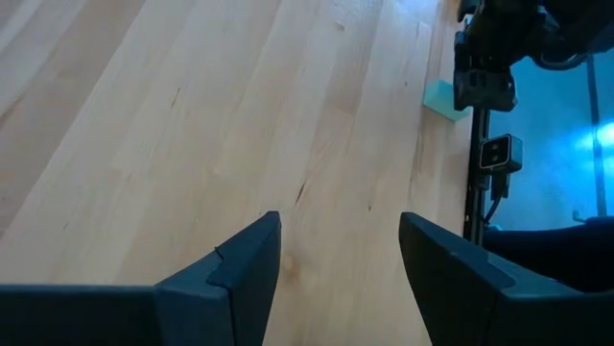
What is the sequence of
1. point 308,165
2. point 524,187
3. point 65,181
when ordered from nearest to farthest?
point 65,181 → point 308,165 → point 524,187

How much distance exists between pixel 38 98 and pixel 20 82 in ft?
0.070

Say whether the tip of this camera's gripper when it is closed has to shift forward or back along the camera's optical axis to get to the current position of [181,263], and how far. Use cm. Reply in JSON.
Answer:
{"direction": "forward", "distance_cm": 18.2}

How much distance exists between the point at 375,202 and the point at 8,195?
35.9 cm

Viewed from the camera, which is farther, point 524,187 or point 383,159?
point 524,187

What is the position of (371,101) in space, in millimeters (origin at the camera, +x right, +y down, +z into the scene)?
(85, -103, 428)

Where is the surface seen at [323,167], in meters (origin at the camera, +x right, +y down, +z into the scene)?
(0.017, -0.010, 0.374)

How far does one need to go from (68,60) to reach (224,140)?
0.170m

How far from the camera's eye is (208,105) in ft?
1.129

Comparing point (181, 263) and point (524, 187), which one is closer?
point (181, 263)

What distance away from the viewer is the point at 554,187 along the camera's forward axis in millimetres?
1664

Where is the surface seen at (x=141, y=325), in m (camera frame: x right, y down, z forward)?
(-0.021, 0.018, 0.038)

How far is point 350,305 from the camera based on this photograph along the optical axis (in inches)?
13.36

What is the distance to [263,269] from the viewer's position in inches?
3.59

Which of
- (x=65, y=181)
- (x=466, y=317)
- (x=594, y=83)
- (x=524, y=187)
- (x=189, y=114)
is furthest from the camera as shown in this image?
(x=594, y=83)

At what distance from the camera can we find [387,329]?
347 mm

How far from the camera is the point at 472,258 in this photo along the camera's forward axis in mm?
72

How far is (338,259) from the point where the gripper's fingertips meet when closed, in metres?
0.251

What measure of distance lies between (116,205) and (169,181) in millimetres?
50

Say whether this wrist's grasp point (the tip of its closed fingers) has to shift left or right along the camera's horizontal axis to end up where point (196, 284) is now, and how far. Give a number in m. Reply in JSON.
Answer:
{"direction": "left", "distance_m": 0.032}

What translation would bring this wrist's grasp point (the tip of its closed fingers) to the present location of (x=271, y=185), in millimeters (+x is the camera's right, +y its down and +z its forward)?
(-52, -9, 236)

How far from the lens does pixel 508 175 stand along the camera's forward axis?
421 mm

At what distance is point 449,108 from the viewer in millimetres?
457

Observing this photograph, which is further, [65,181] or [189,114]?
[189,114]

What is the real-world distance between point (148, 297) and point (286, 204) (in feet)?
1.007

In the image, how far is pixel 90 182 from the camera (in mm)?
283
